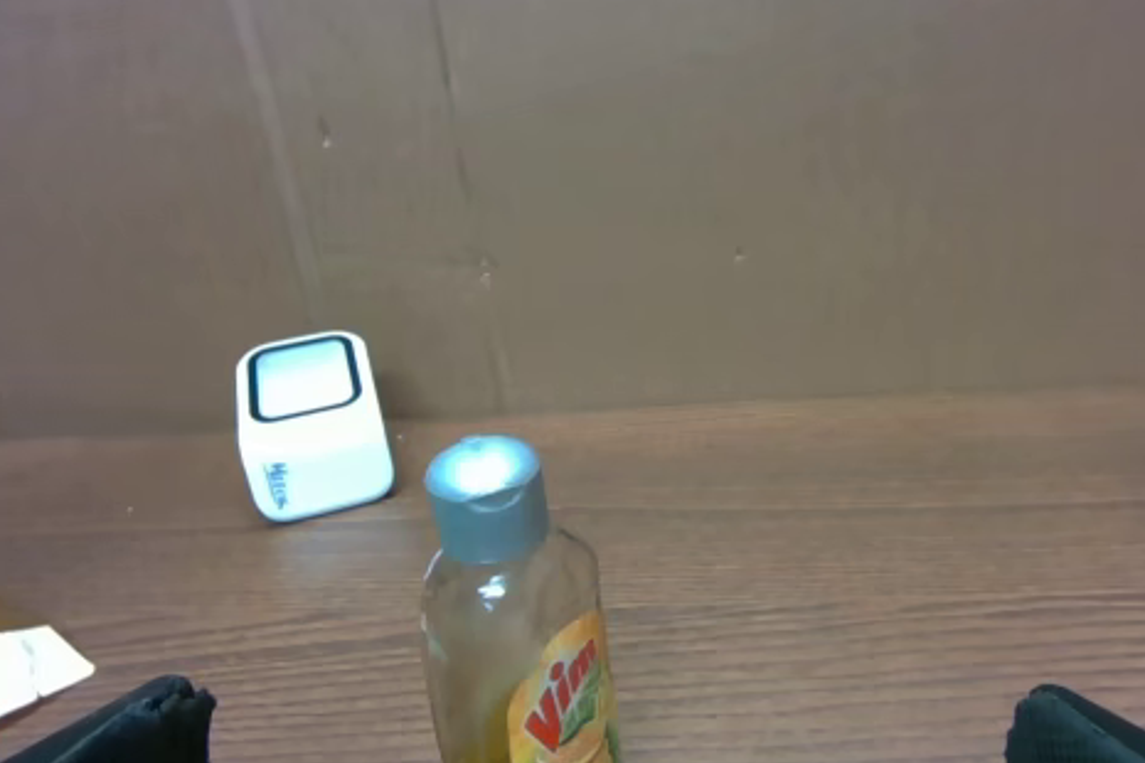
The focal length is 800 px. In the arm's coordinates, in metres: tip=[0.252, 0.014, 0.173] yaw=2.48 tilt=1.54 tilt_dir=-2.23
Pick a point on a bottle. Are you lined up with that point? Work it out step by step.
Bottle: pixel (508, 616)
Where the gripper would land if lowered straight down: below the picture
Gap right in the picture ~ -0.041 m
Gap up in the picture ~ 0.106 m
Picture right, in the arm's axes = (cos(yaw), sin(yaw)) = (cos(2.48), sin(2.48)) = (-0.789, 0.614)
Picture up, in the arm's axes = (-sin(yaw), cos(yaw)) = (-0.614, -0.789)
Move = gap right * picture right + gap up * picture up = -0.041 * (-0.789, 0.614) + 0.106 * (-0.614, -0.789) = (-0.033, -0.109) m
Target = tip + move = (0.252, 0.014) + (-0.033, -0.109) = (0.219, -0.095) m
Distance to move = sqrt((-0.033)**2 + (-0.109)**2) = 0.114 m
Lined up (within 0.02 m)? 0.114 >= 0.02, so no
